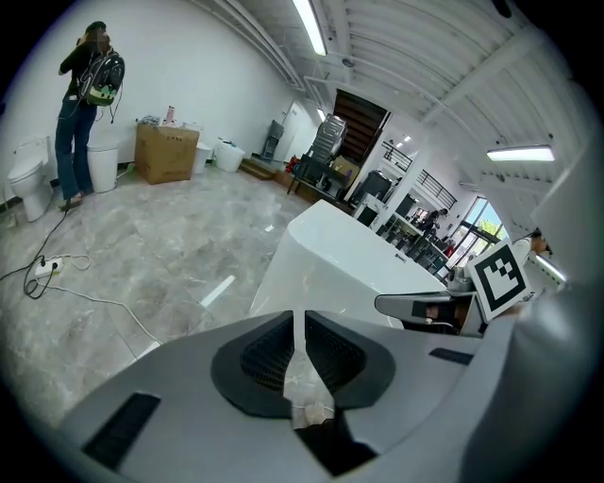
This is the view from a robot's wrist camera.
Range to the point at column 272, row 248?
47.7 in
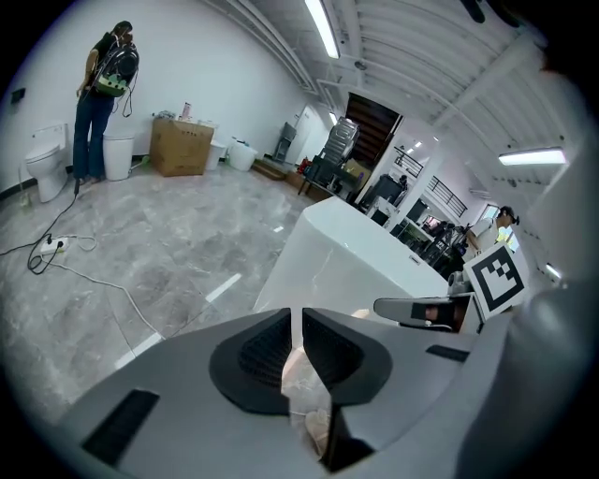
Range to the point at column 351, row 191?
107.6 in
